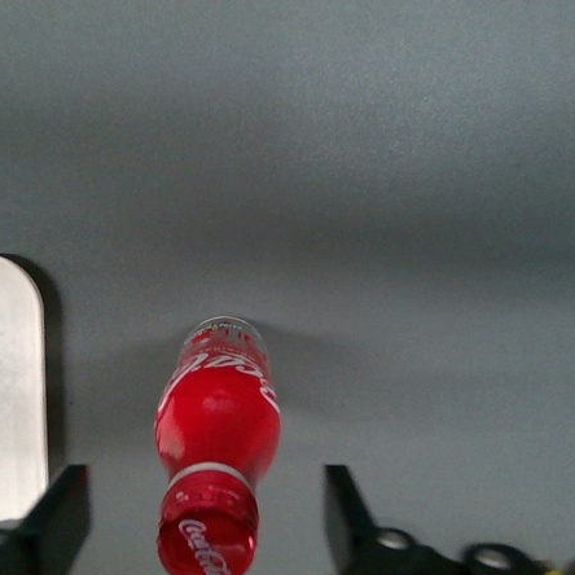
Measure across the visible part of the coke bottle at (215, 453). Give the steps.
Real size ≈ 4.2 cm
Endpoints: (158, 453), (275, 453)
Size in the image = 275 - 158 = 117 px
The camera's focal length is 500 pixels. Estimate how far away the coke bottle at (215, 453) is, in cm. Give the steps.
Distance = focal length × real size / size in the image = 500 × 4.2 / 117 = 17.9 cm
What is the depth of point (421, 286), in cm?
30.0
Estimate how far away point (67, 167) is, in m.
0.285
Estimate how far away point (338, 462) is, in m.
0.319
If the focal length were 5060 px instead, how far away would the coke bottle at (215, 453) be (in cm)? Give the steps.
Distance = focal length × real size / size in the image = 5060 × 4.2 / 117 = 181.6 cm
